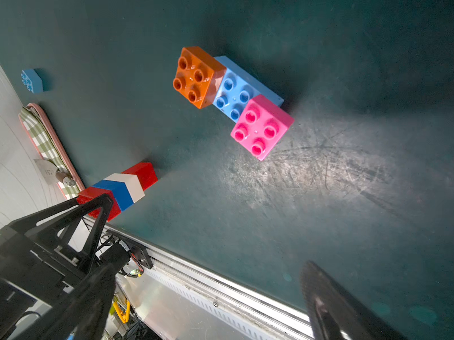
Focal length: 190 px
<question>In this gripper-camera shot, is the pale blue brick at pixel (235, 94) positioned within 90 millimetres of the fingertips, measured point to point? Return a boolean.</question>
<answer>false</answer>
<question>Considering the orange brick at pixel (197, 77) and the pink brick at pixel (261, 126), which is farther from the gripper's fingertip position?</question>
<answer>orange brick</answer>
